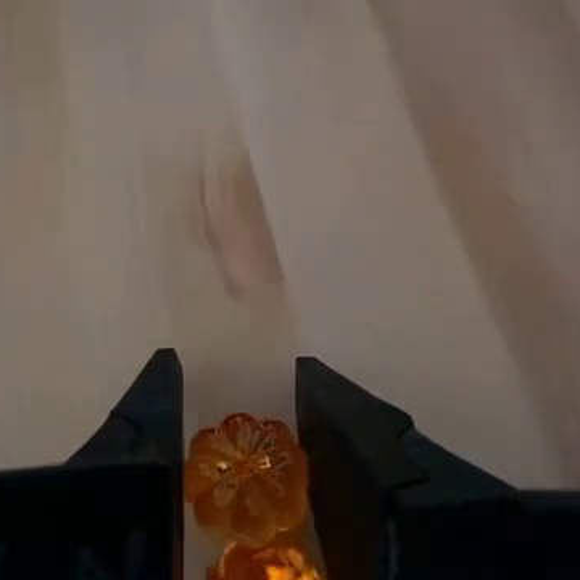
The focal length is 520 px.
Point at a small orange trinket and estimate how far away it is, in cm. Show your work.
Pixel: (247, 476)
Edges: (245, 414), (245, 545)
Size in pixels = 545 - 414 = 131 px
Actual size ~ 2.2 cm
Depth = focal length * actual size / size in pixels = 520 * 2.2 / 131 = 8.7 cm
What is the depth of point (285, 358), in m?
0.117
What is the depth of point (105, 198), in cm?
14.0
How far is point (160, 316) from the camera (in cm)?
12.5
